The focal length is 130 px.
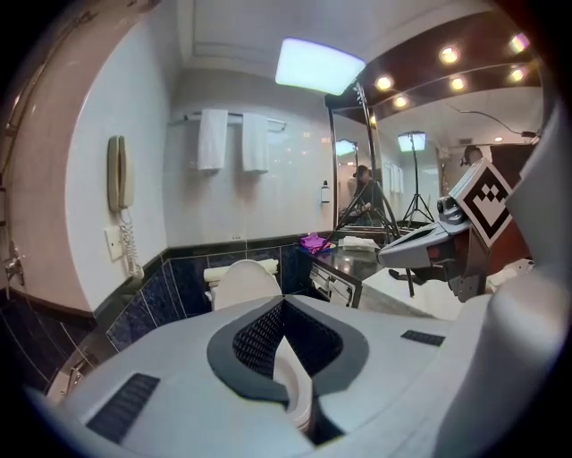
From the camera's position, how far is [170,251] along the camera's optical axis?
0.631 metres

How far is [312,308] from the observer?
0.083 metres

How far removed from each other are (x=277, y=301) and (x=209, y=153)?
742 millimetres

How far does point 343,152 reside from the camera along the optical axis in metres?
1.023

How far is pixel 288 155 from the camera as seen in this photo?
33.22 inches

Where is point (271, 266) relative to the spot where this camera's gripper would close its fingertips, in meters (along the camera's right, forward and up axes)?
(-0.083, 0.696, -0.180)

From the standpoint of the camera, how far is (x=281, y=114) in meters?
0.778

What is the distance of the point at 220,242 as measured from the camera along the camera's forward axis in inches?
29.40

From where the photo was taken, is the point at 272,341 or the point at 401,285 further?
the point at 401,285

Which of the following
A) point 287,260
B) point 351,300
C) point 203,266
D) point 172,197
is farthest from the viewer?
point 287,260

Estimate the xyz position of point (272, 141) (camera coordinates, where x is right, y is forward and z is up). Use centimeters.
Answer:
(-7.3, 78.8, 55.9)

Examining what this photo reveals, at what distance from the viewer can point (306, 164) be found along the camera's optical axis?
0.906m

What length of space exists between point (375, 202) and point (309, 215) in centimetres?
47.2

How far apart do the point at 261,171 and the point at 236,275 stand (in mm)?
554

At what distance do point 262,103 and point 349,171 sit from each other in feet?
2.893

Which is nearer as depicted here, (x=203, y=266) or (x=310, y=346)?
(x=310, y=346)

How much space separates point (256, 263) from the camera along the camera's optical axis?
0.654 meters

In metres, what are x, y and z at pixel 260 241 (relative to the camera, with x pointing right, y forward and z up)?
(-0.146, 0.846, -0.089)

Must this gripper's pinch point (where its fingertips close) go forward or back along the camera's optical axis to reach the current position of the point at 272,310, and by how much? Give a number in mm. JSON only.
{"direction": "back", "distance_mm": 23}

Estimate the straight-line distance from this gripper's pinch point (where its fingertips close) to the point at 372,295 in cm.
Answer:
51.7

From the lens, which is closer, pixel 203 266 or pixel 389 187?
pixel 203 266

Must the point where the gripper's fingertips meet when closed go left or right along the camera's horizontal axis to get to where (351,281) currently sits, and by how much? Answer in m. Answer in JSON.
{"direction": "right", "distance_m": 0.291}

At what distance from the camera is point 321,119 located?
35.82 inches

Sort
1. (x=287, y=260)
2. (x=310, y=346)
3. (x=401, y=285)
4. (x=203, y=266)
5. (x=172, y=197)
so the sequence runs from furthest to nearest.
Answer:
(x=287, y=260)
(x=203, y=266)
(x=172, y=197)
(x=401, y=285)
(x=310, y=346)

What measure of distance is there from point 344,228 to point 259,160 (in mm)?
821

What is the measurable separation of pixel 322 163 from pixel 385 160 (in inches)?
24.84

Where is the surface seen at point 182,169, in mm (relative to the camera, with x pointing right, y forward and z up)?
(-552, 607, 321)
